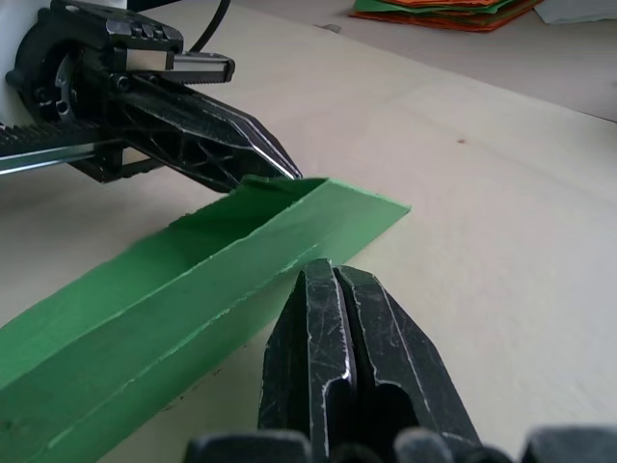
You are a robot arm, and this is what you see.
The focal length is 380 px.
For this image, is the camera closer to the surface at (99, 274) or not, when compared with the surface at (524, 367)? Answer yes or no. no
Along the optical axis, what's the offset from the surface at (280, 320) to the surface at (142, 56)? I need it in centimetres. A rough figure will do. 5 cm
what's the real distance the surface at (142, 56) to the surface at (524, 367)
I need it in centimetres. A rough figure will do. 15 cm
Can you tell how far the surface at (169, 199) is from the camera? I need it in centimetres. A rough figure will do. 18 cm
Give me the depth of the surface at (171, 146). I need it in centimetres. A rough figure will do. 13 cm
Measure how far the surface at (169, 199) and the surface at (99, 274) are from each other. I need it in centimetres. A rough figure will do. 5 cm
